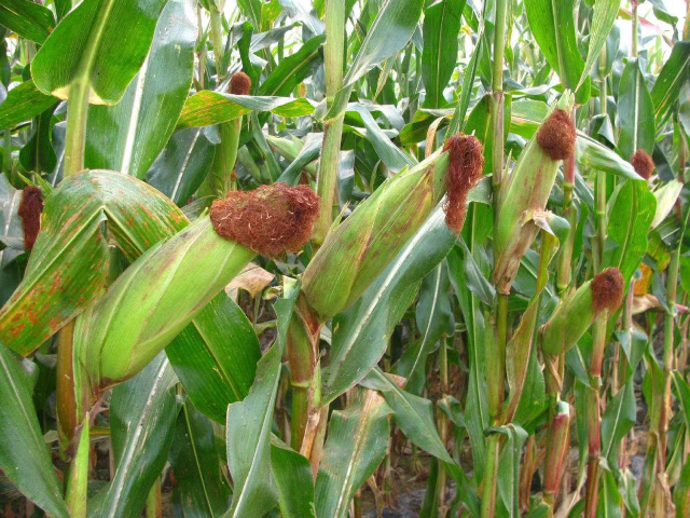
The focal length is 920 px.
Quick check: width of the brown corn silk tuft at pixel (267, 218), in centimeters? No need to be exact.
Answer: 6
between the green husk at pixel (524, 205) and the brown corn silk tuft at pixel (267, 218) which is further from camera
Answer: green husk
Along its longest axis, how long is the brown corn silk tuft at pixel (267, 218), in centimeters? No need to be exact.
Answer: 9
